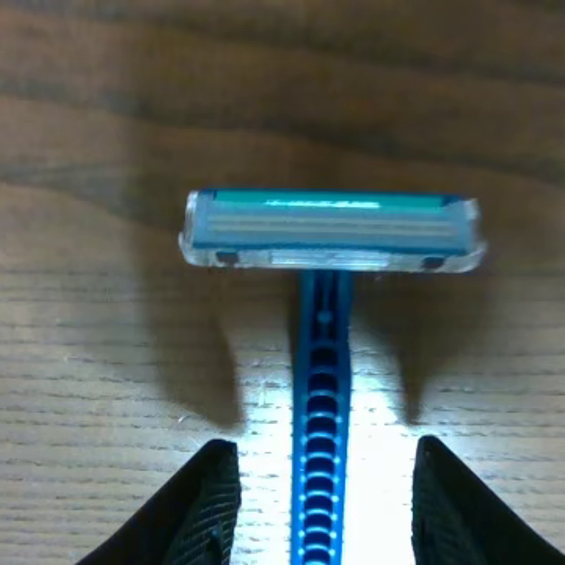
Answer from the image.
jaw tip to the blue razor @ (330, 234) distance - 0.05 m.
